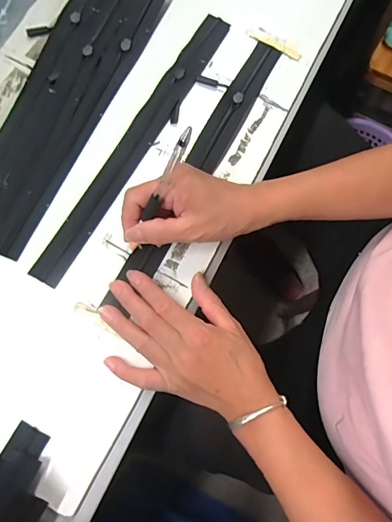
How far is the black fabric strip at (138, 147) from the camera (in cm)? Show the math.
Edges: (223, 21), (43, 282)
Actual size ≈ 33.5 cm
Size in pixels = √((223 - 43)² + (282 - 21)²) = 317 px
Focal length ≈ 390 px
Depth = focal length · actual size / size in pixels = 390 · 33.5 / 317 = 41.2 cm
